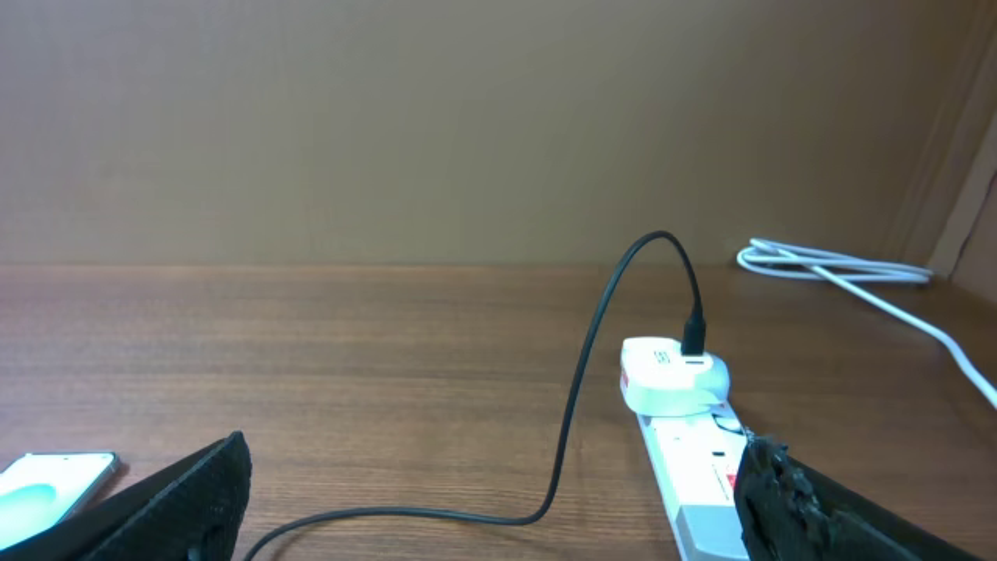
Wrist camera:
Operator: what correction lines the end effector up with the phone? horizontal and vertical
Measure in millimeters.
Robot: Left 276 millimetres, down 173 millimetres.
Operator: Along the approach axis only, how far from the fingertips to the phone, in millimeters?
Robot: Roughly 157 millimetres.
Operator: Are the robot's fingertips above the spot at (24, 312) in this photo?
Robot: No.
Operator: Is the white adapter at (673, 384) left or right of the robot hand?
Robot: Right.
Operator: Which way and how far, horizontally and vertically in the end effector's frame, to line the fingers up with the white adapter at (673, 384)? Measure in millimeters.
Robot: Right 116 millimetres, down 128 millimetres.
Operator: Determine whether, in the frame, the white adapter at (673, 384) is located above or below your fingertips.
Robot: Above.
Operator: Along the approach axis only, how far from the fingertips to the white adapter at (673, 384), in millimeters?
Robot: Roughly 200 millimetres.
